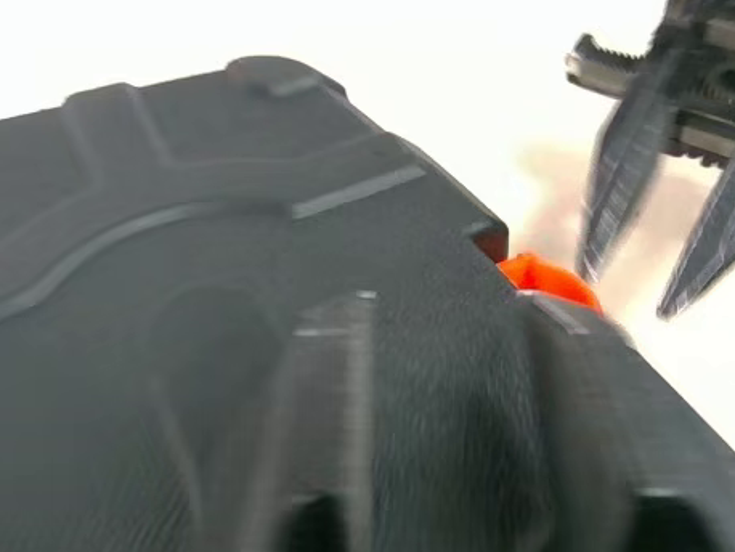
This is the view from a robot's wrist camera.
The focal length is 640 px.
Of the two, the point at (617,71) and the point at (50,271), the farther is the point at (617,71).
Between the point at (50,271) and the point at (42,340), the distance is 3.0 cm.
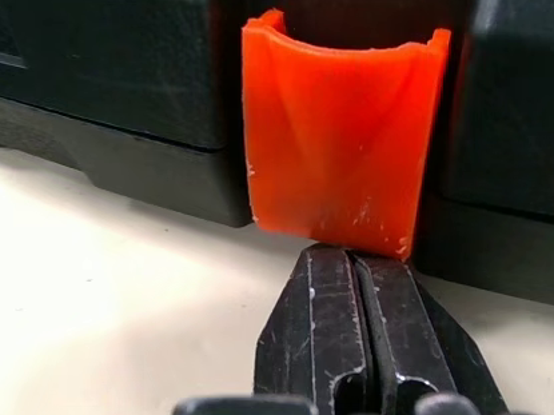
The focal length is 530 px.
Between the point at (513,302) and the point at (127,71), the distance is 8.2 cm.
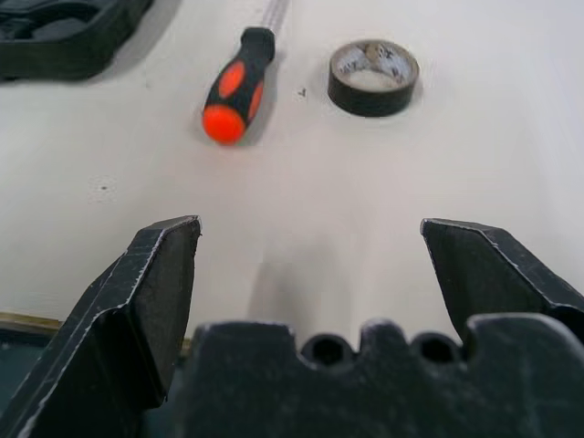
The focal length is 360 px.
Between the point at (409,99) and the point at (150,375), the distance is 20.4 cm.
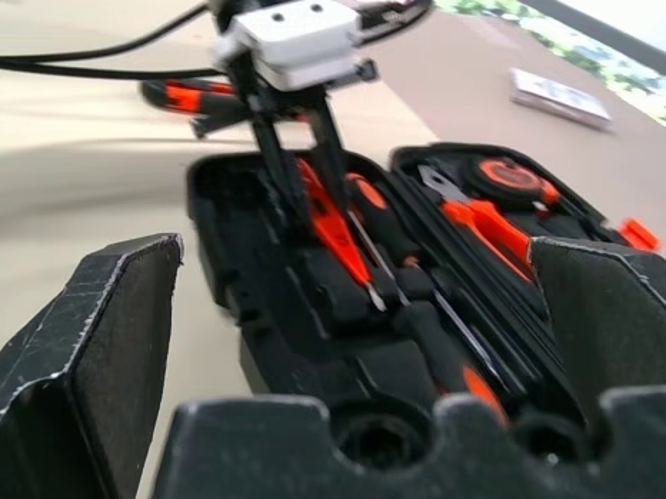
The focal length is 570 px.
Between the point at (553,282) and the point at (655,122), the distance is 86.4 cm.
